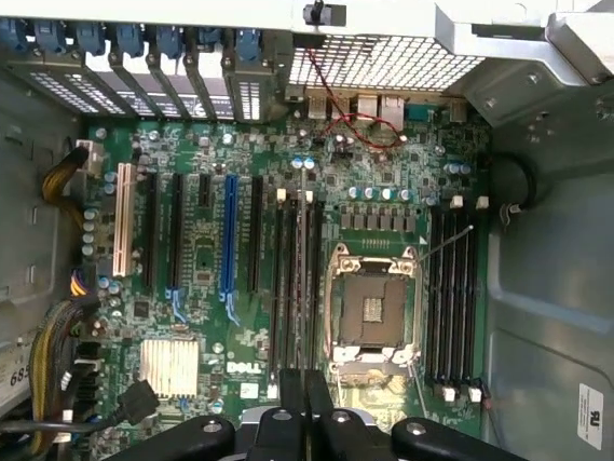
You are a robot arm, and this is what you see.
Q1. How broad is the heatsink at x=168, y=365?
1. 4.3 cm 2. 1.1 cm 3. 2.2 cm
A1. 1

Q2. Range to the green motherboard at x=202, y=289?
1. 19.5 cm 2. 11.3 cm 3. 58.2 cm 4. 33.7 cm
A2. 4

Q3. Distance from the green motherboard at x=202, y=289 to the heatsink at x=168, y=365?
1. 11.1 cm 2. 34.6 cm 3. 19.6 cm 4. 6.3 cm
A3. 4

